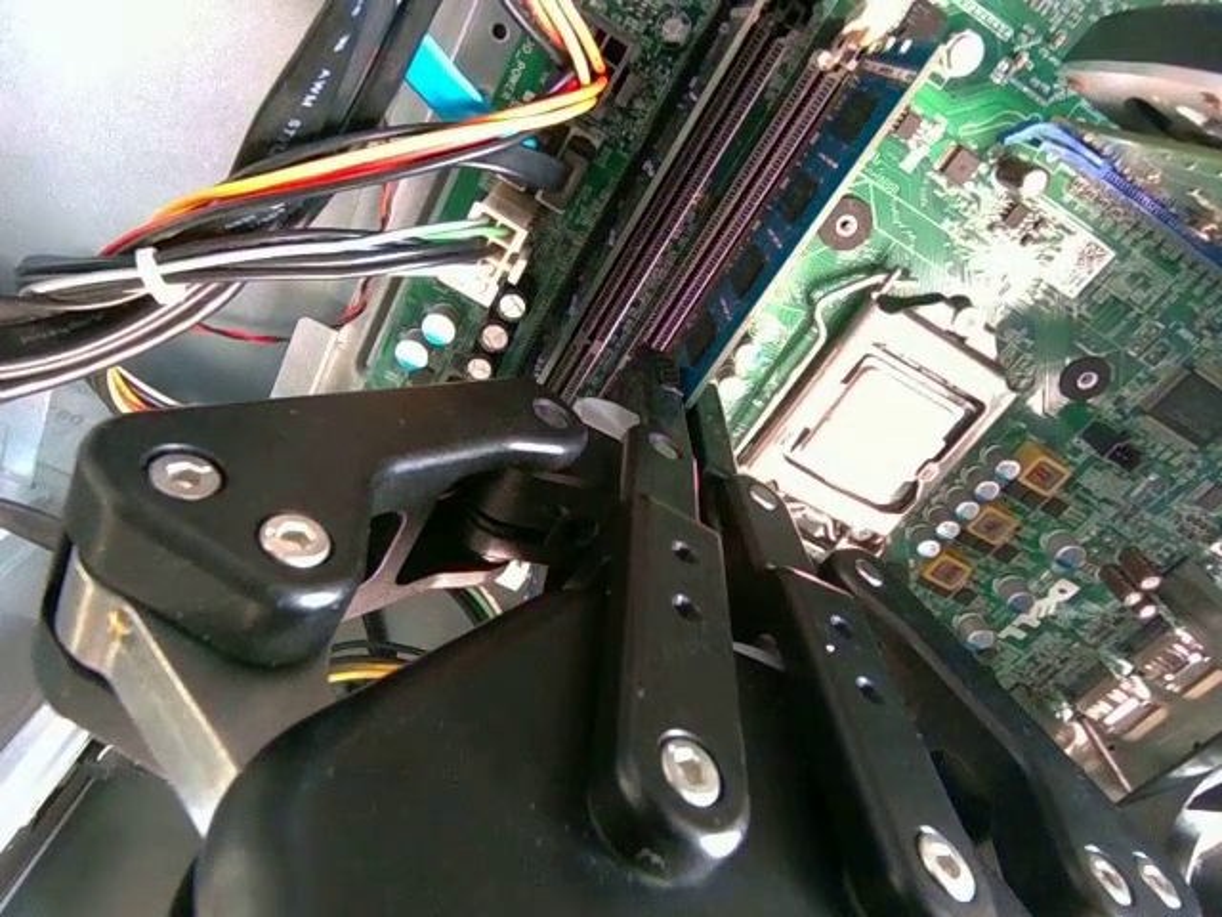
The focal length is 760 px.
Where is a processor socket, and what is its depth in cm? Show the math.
Position in the image: (871, 428)
Edge pixels: (805, 502), (954, 336)
Apparent size = √((954 - 805)² + (502 - 336)²) = 223 px
Physical size ≈ 5.5 cm
Depth = focal length × physical size / apparent size = 760 × 5.5 / 223 = 18.7 cm
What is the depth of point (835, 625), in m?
0.097
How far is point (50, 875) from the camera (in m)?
0.190
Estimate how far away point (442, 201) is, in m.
0.171
